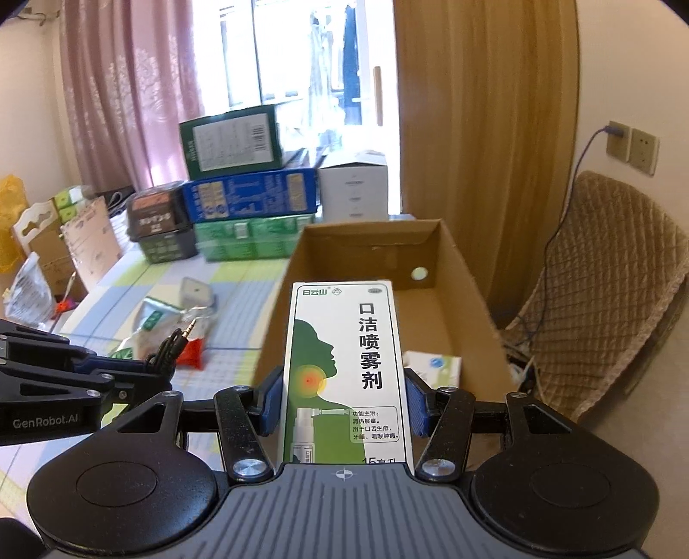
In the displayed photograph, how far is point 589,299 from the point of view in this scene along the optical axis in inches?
22.68

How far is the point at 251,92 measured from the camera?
1.411 m

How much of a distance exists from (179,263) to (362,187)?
44.8 cm

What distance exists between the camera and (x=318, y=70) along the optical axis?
64.49 inches

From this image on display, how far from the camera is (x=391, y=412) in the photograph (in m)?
0.117

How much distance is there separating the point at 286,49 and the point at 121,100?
1.006m

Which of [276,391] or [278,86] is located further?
[278,86]

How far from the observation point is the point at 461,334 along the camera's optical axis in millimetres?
378

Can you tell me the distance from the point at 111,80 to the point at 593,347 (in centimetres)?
227.6

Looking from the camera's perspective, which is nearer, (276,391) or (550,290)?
(276,391)

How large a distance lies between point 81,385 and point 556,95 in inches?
38.34

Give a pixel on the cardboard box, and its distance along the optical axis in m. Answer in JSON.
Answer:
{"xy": [470, 293], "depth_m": 0.334}

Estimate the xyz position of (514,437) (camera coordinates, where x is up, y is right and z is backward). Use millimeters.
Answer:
(-33, 40, -63)

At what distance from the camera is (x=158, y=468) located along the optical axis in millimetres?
50

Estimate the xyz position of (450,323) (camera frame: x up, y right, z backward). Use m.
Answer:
(-0.036, 0.150, -0.432)

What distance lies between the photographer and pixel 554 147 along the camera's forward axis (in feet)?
2.121

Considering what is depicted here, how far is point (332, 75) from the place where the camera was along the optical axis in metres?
1.745

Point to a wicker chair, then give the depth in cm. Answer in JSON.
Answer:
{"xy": [612, 275], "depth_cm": 50.1}

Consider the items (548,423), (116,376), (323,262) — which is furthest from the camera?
(323,262)
